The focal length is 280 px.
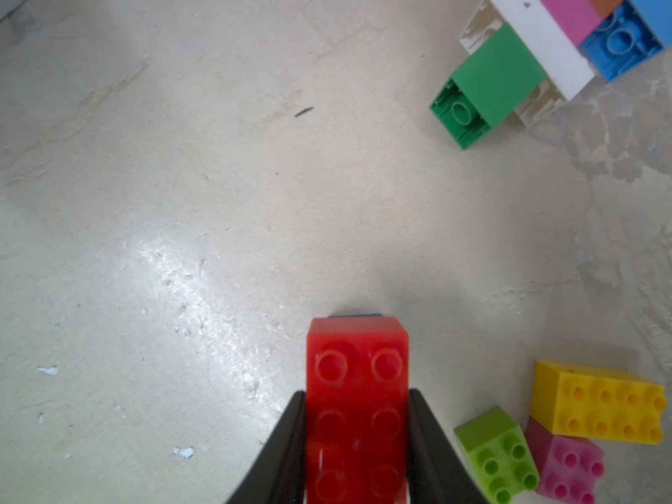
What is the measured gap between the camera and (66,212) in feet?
0.526

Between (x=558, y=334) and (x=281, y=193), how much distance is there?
18.5cm

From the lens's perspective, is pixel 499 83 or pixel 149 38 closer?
pixel 499 83

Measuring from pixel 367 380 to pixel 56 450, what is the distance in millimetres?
184

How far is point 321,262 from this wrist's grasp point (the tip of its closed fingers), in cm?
8.3

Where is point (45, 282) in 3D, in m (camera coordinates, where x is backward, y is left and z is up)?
(-0.161, 0.150, -0.015)

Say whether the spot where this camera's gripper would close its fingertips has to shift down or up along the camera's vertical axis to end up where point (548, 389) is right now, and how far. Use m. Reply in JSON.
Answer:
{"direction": "down", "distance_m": 0.023}

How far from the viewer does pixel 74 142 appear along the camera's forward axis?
0.524ft

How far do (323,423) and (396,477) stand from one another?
2.6 cm

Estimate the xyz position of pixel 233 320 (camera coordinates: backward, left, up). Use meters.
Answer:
(-0.163, 0.056, -0.035)

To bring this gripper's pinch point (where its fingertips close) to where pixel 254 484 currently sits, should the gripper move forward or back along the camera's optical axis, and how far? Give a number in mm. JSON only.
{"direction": "back", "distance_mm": 32}

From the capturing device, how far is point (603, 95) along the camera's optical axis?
16.3 cm

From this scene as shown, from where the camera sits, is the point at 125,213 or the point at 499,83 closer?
the point at 499,83

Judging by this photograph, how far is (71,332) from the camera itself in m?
0.161

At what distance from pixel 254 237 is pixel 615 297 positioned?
0.223 m

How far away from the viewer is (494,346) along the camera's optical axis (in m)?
0.165

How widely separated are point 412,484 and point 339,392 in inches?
1.32

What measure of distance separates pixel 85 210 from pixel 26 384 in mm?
89

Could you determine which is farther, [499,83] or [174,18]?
[174,18]

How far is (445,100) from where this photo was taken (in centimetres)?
15.5

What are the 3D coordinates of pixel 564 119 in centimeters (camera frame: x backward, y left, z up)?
(-16.3, -14.1, 7.6)

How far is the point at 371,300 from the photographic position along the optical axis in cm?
16.4

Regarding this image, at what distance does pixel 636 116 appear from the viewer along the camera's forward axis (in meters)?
0.163

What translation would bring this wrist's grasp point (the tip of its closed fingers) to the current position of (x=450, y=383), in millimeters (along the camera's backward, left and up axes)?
(-70, -61, -23)

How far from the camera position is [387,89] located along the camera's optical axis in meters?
0.162
